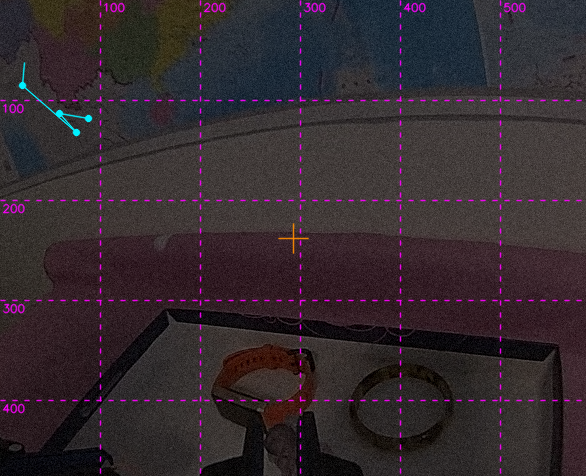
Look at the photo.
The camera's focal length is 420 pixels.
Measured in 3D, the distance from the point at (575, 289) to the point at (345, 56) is 22.7cm.
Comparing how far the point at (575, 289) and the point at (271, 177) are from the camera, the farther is the point at (271, 177).
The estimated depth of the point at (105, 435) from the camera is 25.7cm.
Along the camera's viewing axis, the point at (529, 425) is 19.3cm out.
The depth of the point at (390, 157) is 30.5cm.
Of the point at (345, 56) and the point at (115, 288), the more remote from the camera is the point at (115, 288).
